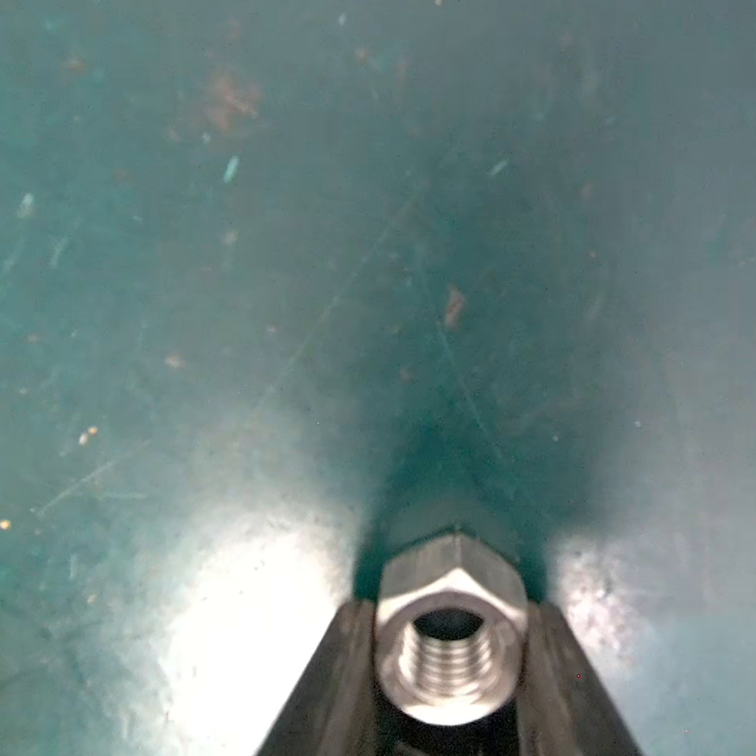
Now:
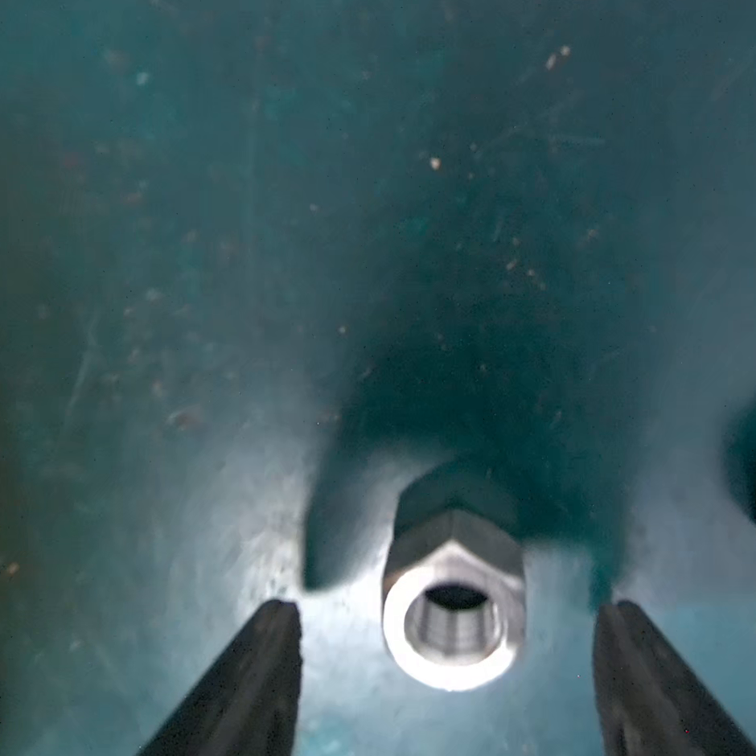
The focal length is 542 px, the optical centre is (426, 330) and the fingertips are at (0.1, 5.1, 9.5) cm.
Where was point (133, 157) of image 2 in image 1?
out of view
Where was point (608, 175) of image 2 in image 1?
[156, 520]
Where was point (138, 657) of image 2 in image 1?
out of view
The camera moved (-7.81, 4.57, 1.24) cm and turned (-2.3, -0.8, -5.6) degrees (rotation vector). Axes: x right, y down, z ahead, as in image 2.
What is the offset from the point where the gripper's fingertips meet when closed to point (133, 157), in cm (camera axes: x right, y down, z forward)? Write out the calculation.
In image 1: out of view, so can't triangulate
Depth by eye ≈ 8.8 cm
Right of the camera ≈ -4.8 cm
Down from the camera ≈ -2.6 cm
From the fingertips = (right, down, depth) - fingertips = (-4.8, -2.6, 8.8) - (0.1, 5.1, 9.5) = (-4.9, -7.7, -0.7) cm
Between the fingers? no
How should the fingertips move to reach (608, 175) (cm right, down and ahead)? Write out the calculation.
In image 1: (156, 520)
Lens distortion: small
Corrected for the turn = (156, 520) rotated by (2.3, 0.8, 5.6) degrees = (153, 468)
Shift in x = 153 - 608 = -455 px
Pixels from centre = 153 - 426 = -273 px
Depth = (focal length * move right - pixels from centre * move ahead) / shift = (542 * (-7.81) - (-273) * 1.24) / (-455) = (-4233.02 - (-338.52)) / (-455) = -3894.5 / (-455) = 8.6 cm
Right of the camera = (x - centre x) * depth / focal length = (608 - 426) * 8.6 / 542 = 2.9 cm
Down from the camera = (y - centre y) * depth / focal length = (175 - 330) * 8.6 / 542 = -2.5 cm
From the fingertips = (right, down, depth) - fingertips = (2.9, -2.5, 8.6) - (0.1, 5.1, 9.5) = (2.8, -7.6, -0.9) cm
Between the fingers? no
